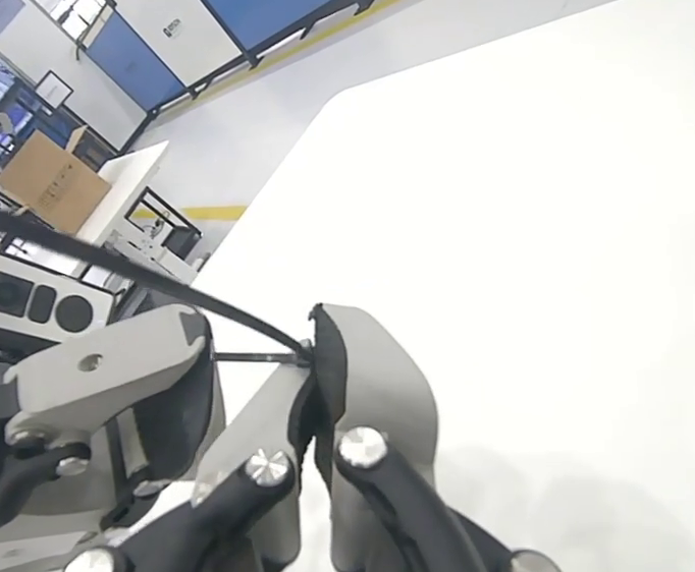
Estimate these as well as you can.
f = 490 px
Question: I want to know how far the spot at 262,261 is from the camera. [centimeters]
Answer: It's roughly 53.2 centimeters from the lens.

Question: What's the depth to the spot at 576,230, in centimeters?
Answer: It's 29.7 centimeters away.

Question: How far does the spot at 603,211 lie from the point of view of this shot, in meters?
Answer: Its depth is about 0.294 meters.

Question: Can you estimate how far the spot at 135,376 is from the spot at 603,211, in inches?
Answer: My estimate is 11.2 inches.

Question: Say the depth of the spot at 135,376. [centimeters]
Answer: 11.1 centimeters or so.

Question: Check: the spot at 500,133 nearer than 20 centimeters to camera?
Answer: no

